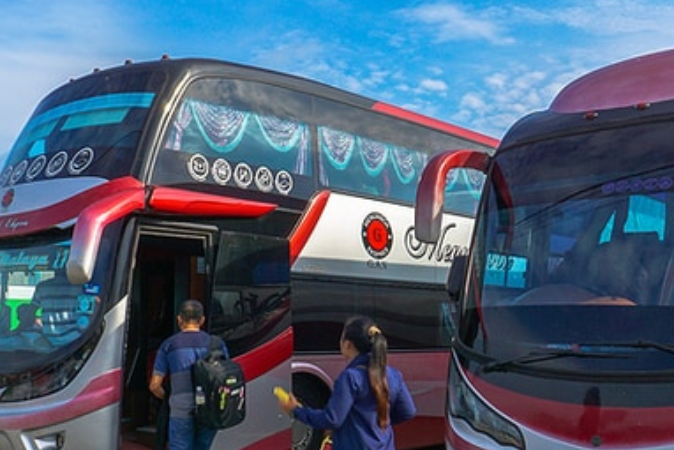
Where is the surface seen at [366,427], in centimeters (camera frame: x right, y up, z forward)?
(17, -118, 573)

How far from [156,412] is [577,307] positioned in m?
5.41

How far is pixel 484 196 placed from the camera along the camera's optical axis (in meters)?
7.59

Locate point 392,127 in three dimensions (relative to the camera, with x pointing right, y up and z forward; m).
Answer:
(0.66, 1.15, 11.87)

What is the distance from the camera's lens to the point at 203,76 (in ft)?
31.2

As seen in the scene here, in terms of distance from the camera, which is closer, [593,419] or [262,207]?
[593,419]

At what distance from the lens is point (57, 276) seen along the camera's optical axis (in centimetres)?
879

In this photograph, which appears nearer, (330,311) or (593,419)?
(593,419)

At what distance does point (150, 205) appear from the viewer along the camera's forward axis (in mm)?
8595

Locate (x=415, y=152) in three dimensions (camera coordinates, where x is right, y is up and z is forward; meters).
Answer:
(0.97, 0.89, 12.25)

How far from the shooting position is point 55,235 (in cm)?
890

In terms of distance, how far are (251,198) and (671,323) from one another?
4654mm

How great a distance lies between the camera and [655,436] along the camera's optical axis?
595 centimetres

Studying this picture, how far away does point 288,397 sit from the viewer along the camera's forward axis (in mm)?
5825

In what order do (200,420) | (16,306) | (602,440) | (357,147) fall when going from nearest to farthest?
(602,440) → (200,420) → (16,306) → (357,147)

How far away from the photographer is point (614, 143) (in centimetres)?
701

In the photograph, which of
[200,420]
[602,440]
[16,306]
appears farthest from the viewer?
[16,306]

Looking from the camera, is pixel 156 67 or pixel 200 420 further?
pixel 156 67

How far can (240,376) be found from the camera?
759 centimetres

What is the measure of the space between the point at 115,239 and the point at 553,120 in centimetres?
379

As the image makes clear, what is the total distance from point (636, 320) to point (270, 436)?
175 inches

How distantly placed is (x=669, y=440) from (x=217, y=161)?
200 inches

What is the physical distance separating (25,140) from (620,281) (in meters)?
6.10
